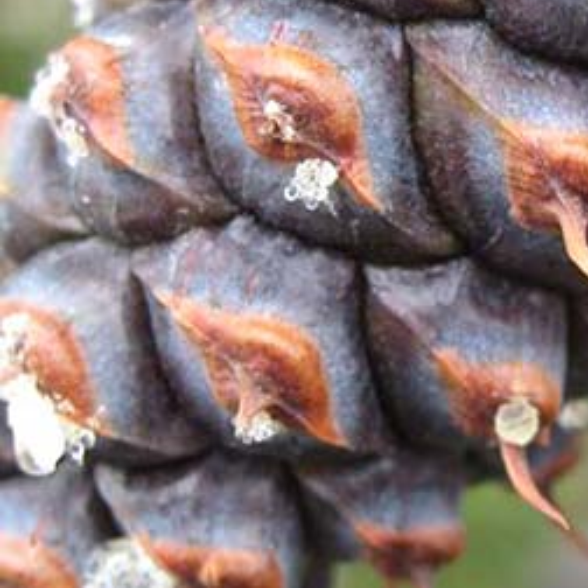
longest extent of the brown scale tip at (x=260, y=367): 11 millimeters
range to the brown scale tip at (x=260, y=367): 134 millimeters
the brown scale tip at (x=260, y=367) real width: 5 millimeters
